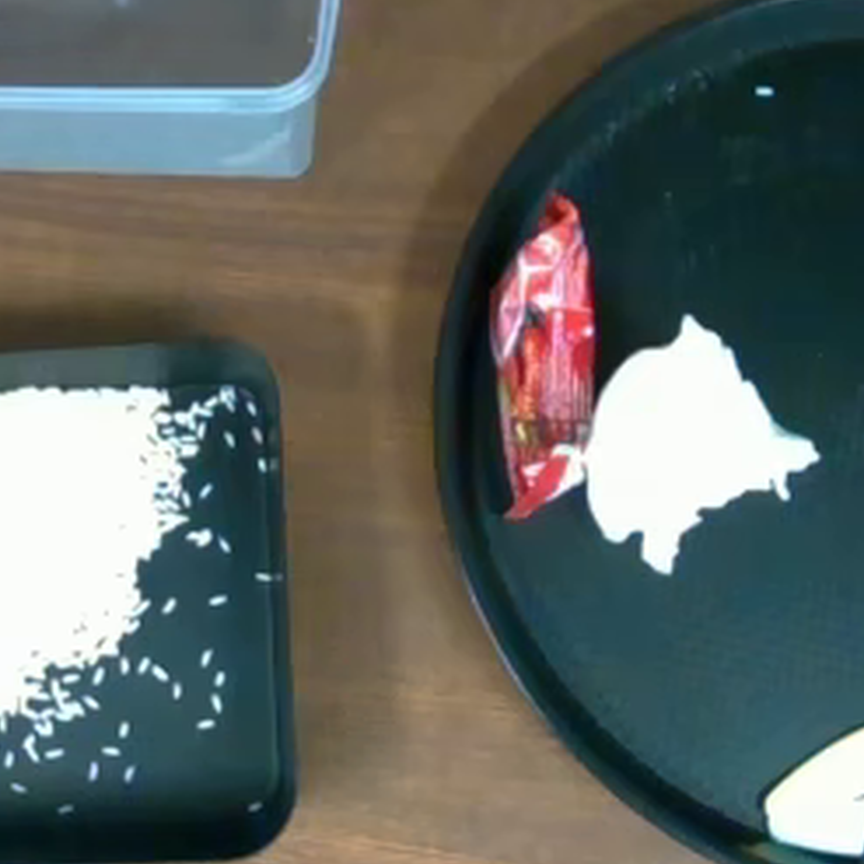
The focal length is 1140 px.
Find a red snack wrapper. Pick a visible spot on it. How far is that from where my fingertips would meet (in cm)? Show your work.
Where the fingertips would meet: pixel (314, 830), depth ≈ 9.5 cm
Red snack wrapper: pixel (543, 299), depth ≈ 42.1 cm
Forward = object depth - fingertip depth = 42.1 - 9.5 = 32.6 cm
Right of the fingertips ≈ 8.2 cm
Down from the fingertips ≈ -8.2 cm
Distance = √(forward² + right² + down²) = √(32.6² + 8.2² + (-8.2)²) = 34.6 cm
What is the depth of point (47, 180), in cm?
47.7
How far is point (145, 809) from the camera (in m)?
0.429
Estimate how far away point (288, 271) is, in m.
0.466
